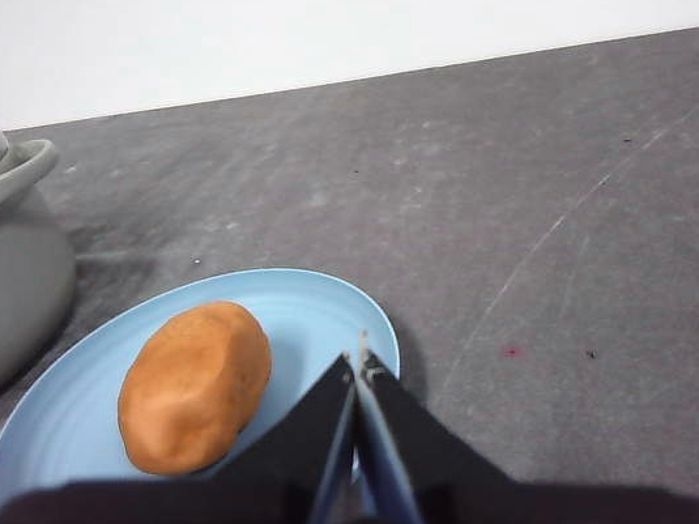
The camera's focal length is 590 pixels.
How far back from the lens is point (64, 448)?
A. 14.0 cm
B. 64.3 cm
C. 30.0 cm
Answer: C
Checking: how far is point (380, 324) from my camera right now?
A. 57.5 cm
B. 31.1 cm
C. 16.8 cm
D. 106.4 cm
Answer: B
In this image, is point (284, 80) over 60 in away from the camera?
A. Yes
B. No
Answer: B
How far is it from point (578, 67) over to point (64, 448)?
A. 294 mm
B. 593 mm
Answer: B
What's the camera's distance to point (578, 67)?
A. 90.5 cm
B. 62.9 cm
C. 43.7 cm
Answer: B
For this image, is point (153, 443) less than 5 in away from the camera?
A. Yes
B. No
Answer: B
